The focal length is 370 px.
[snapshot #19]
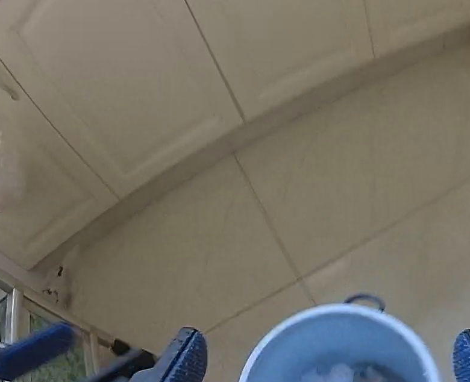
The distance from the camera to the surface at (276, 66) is 922 mm.
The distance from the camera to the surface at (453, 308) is 540 mm.
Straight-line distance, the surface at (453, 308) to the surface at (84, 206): 961 mm.
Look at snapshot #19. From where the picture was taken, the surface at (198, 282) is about 834 mm away.
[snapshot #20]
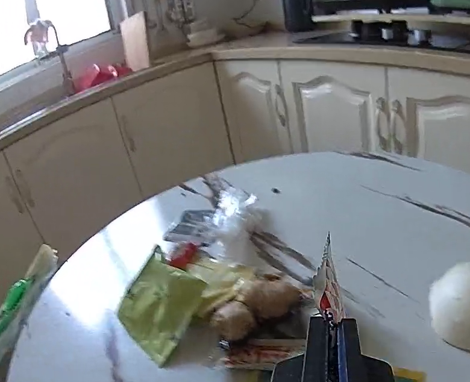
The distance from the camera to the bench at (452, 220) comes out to 316 mm.
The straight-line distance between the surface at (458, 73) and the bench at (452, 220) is 470 mm.
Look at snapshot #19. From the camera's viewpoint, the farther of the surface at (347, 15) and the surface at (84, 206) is the surface at (84, 206).
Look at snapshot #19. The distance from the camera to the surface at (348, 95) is 1005 mm.
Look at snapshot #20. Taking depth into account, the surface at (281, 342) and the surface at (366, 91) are 767 mm apart.
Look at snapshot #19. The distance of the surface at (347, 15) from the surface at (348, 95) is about 240 mm.
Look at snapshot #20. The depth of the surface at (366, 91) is 857 mm.
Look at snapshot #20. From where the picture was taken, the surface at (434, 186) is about 375 mm away.
